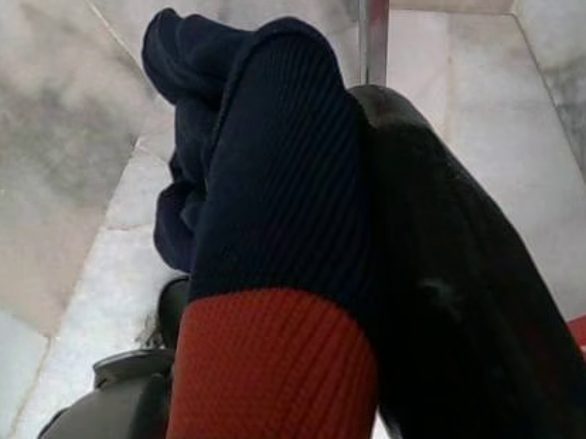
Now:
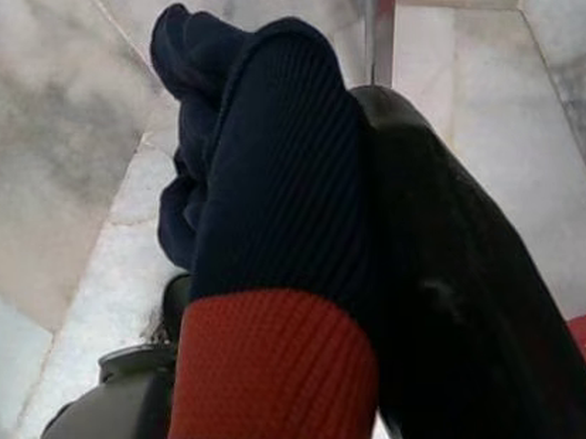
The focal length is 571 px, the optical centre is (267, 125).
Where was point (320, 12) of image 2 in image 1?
[315, 15]
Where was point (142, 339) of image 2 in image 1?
[137, 344]
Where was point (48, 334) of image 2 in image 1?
[44, 340]
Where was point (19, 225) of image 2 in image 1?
[14, 230]
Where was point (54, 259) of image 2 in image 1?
[49, 264]
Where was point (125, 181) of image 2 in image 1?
[120, 186]
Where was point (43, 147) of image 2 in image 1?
[38, 152]
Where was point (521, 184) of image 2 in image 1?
[515, 188]
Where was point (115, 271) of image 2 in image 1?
[110, 275]
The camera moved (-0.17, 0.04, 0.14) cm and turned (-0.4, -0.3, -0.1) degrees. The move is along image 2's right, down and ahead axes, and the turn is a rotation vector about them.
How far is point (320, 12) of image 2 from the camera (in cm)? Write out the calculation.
Match in image 1: (315, 15)
Lens distortion: small
Corrected for the turn = (315, 15) rotated by (0.4, 0.3, 0.1) degrees = (318, 11)
Parallax in x = 318 − 320 = -2 px, too small to triangulate
Depth by eye ≈ 67.9 cm
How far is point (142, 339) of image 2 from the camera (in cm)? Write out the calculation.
Match in image 1: (137, 344)
Lens distortion: small
Corrected for the turn = (137, 344) rotated by (0.4, 0.3, 0.1) degrees = (140, 339)
Parallax in x = 140 − 142 = -2 px, too small to triangulate
Depth by eye ≈ 63.0 cm
